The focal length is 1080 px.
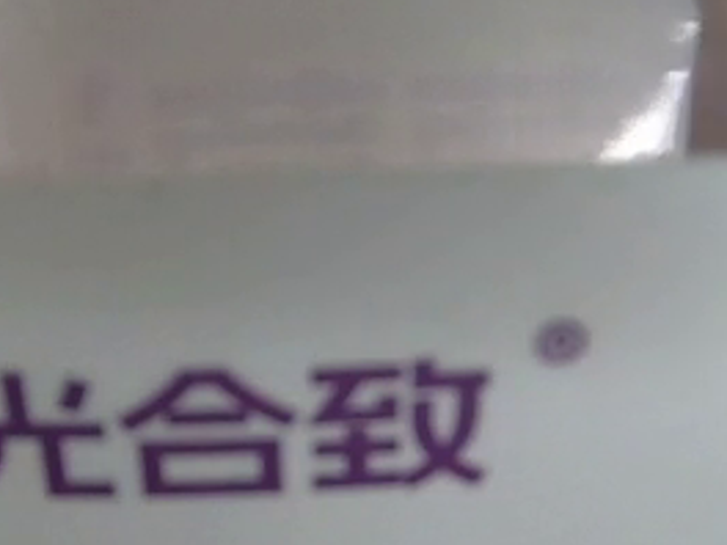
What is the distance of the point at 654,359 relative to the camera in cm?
4.2

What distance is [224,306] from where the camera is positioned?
1.56 inches

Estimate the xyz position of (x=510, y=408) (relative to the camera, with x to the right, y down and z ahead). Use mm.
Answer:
(6, 5, 41)

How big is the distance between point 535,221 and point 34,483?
0.021 m

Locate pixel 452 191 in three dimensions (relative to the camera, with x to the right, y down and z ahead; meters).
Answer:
(0.003, -0.003, 0.040)

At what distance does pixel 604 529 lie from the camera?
0.042 metres

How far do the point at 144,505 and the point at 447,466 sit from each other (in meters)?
0.012

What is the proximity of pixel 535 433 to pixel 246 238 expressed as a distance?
13 mm

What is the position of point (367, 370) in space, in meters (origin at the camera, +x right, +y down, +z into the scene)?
(0.000, 0.004, 0.041)

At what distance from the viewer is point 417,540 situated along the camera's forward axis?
4.2 cm

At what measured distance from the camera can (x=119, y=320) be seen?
39 mm

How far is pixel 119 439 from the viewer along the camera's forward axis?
0.132 feet

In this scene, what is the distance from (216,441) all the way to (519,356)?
0.47 inches

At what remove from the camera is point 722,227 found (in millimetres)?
41

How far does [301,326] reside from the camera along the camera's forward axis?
0.040 m

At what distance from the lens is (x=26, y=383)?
0.039 metres
